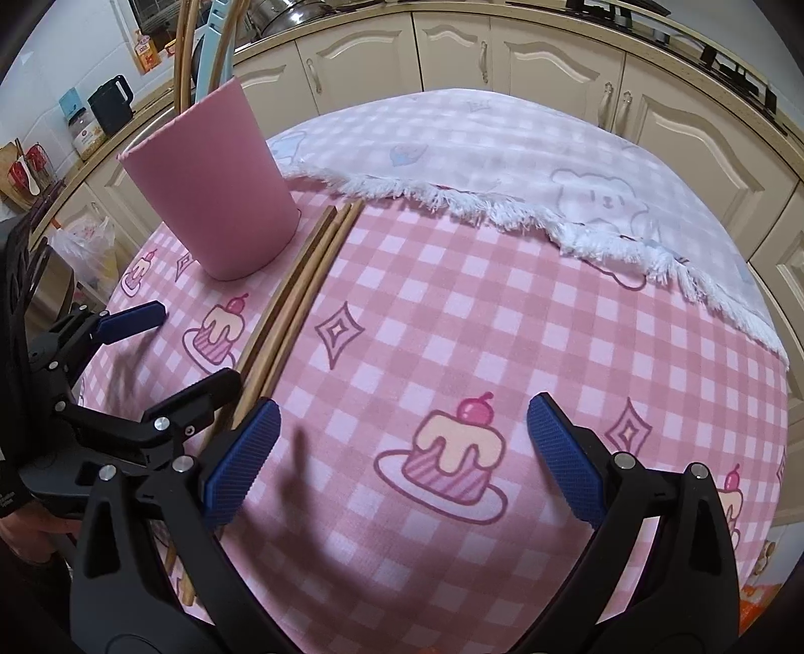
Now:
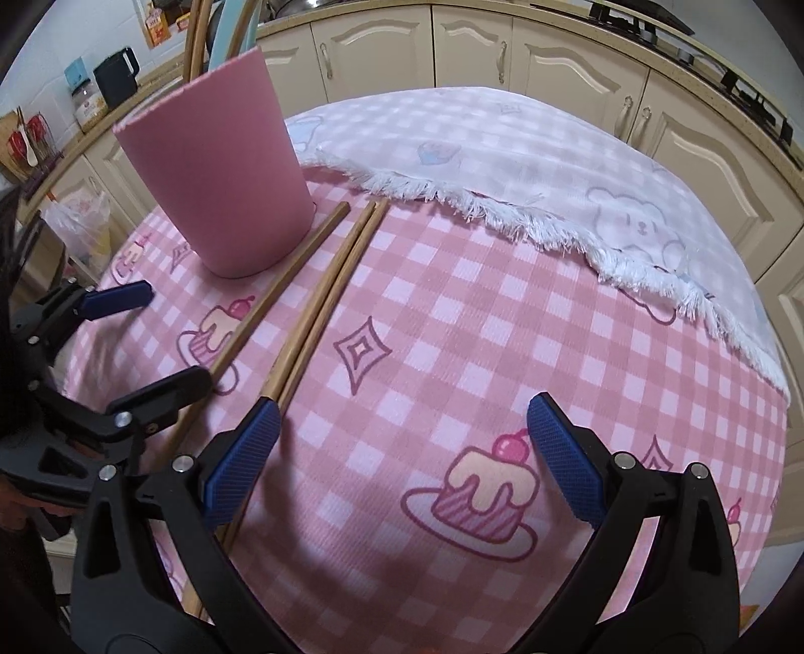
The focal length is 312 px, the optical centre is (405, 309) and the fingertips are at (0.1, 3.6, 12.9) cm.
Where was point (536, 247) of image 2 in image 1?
[498, 228]
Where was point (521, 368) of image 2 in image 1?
[483, 337]
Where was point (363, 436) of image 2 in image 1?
[339, 405]
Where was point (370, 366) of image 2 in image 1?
[345, 344]
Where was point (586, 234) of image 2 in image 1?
[543, 211]
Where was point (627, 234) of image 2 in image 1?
[591, 209]
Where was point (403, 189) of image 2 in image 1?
[374, 190]
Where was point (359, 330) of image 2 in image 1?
[336, 314]
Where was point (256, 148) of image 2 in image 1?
[240, 166]
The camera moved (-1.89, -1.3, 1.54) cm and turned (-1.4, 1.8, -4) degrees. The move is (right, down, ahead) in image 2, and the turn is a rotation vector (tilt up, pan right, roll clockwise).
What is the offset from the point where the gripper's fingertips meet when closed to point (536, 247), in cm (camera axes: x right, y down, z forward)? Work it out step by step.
In image 1: (498, 228)
Lens distortion: too large to triangulate
Estimated depth ~ 15.0 cm
Right of the camera ~ 6.9 cm
Down from the camera ~ -3.3 cm
From the fingertips = (right, down, depth) - fingertips = (6.9, -3.3, 15.0) - (0.1, 3.6, 12.9) = (6.8, -6.9, 2.1) cm
Would the fingertips close on that exact spot? no
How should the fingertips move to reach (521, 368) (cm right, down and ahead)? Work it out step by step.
In image 1: (483, 337)
Lens distortion: too large to triangulate
Estimated depth ~ 12.1 cm
Right of the camera ~ 4.8 cm
Down from the camera ~ 2.4 cm
From the fingertips = (right, down, depth) - fingertips = (4.8, 2.4, 12.1) - (0.1, 3.6, 12.9) = (4.7, -1.2, -0.8) cm
Would the fingertips close on that exact spot? maybe
